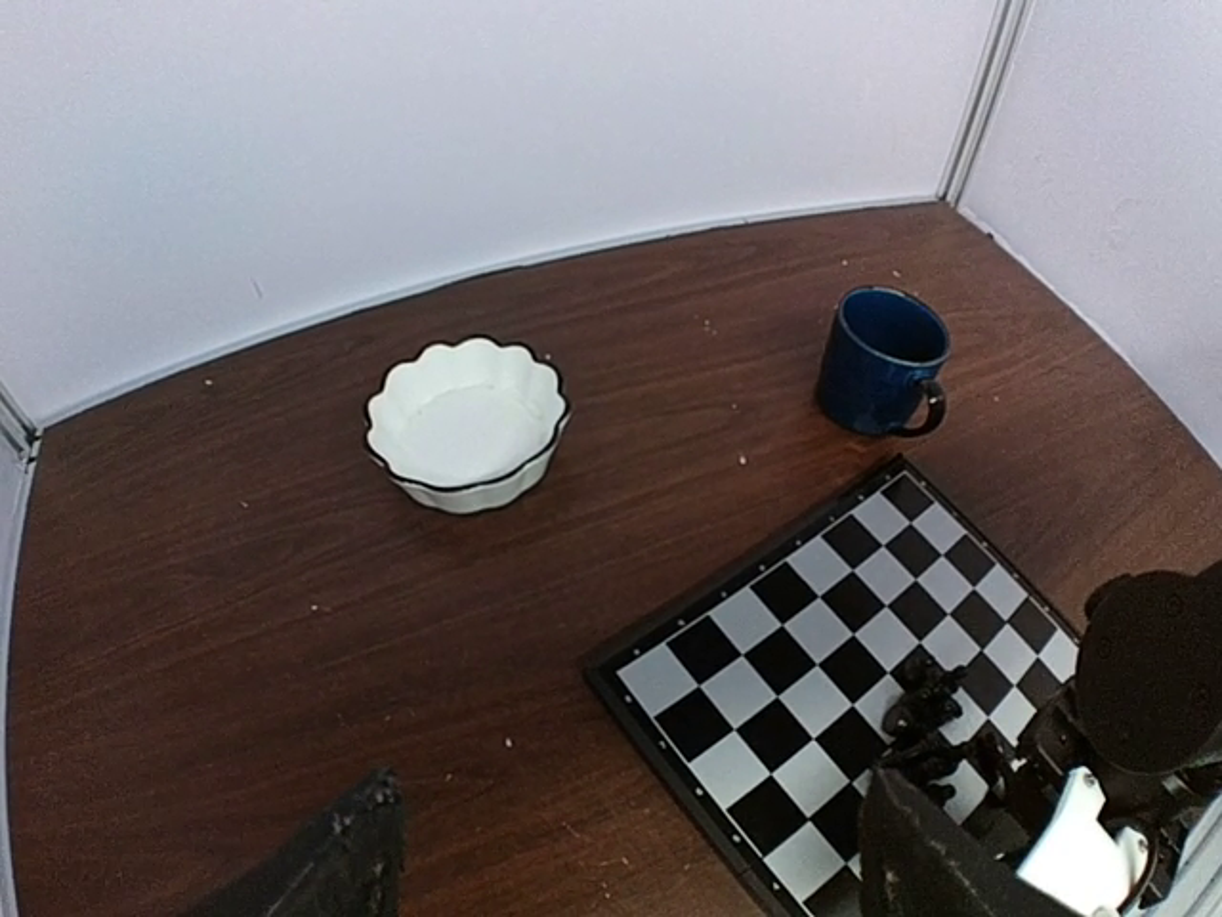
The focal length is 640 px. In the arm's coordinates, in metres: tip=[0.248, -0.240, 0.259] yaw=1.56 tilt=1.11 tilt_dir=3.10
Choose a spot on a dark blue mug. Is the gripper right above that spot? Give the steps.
Dark blue mug: pixel (860, 381)
Going straight down, the gripper lands at: (602, 886)
Gap right in the picture ≈ 0.174 m
Gap up in the picture ≈ 0.315 m
Picture right, in the arm's axes = (cos(yaw), sin(yaw)) = (cos(1.56), sin(1.56)) = (0.011, 1.000)
Picture up, in the arm's axes = (-sin(yaw), cos(yaw)) = (-1.000, 0.011)
Move = gap right · picture right + gap up · picture up = 0.174 · (0.011, 1.000) + 0.315 · (-1.000, 0.011) = (-0.313, 0.177) m
Target = tip + move = (0.248, -0.240) + (-0.313, 0.177) = (-0.065, -0.063) m
Distance to move = √((-0.313)² + 0.177²) = 0.360 m
Lined up (within 0.02 m)? 0.360 ≥ 0.02, so no
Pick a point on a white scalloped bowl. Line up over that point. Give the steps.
White scalloped bowl: pixel (468, 419)
Going straight down, the gripper lands at: (602, 886)
Gap right in the picture ≈ -0.107 m
Gap up in the picture ≈ 0.304 m
Picture right, in the arm's axes = (cos(yaw), sin(yaw)) = (cos(1.56), sin(1.56)) = (0.011, 1.000)
Picture up, in the arm's axes = (-sin(yaw), cos(yaw)) = (-1.000, 0.011)
Move = gap right · picture right + gap up · picture up = -0.107 · (0.011, 1.000) + 0.304 · (-1.000, 0.011) = (-0.305, -0.104) m
Target = tip + move = (0.248, -0.240) + (-0.305, -0.104) = (-0.057, -0.344) m
Distance to move = √((-0.305)² + (-0.104)²) = 0.322 m
Lined up to begin with (within 0.02 m)? 0.322 ≥ 0.02, so no
